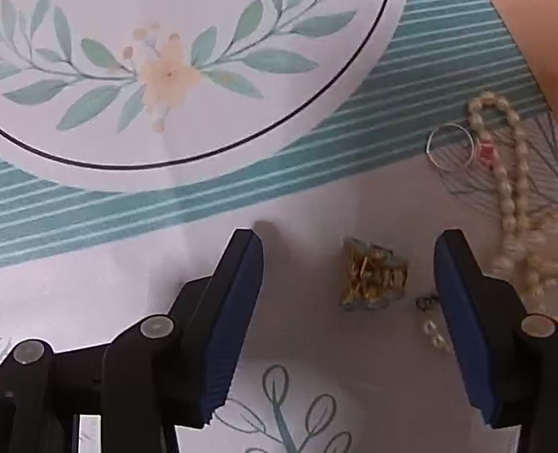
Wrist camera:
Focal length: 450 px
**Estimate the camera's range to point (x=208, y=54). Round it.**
It's 5in away.

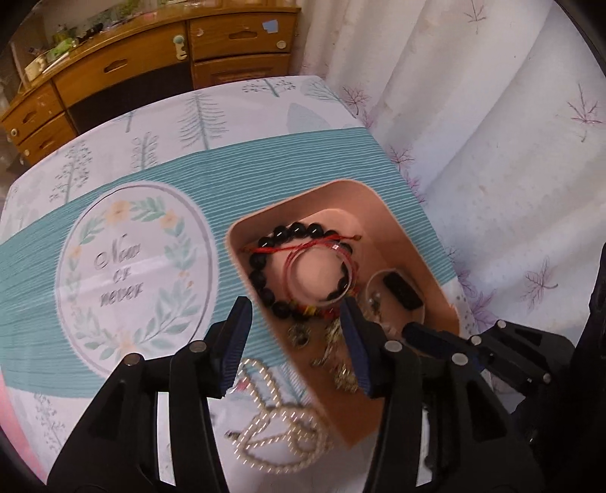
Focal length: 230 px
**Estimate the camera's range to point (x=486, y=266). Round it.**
It's 12in away.

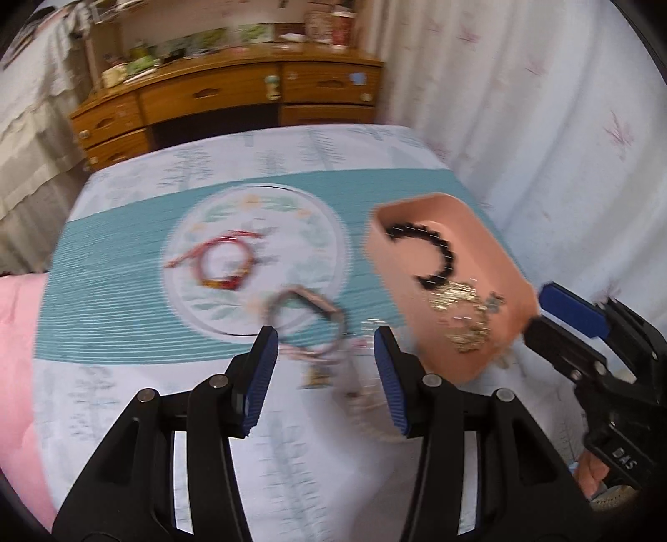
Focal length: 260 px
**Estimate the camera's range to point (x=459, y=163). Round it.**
It's 20in away.

